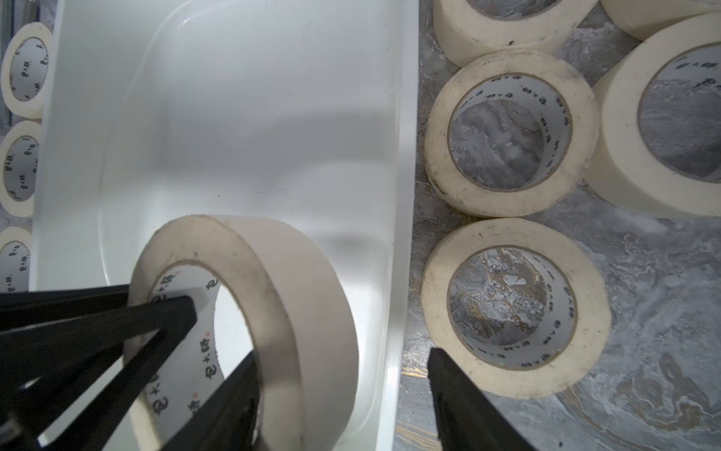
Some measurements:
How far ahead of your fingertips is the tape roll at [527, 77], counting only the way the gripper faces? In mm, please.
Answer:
147
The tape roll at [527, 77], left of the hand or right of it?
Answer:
right
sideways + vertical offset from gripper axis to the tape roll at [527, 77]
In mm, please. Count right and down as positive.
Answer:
(129, -93)
